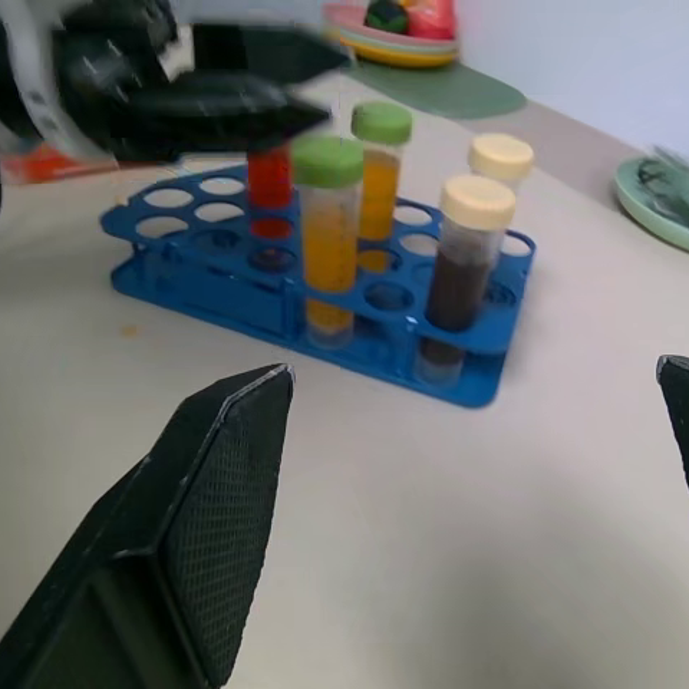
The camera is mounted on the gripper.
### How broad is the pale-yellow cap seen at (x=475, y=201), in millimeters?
approximately 31mm

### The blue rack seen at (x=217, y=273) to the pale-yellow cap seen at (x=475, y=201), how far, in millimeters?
approximately 157mm

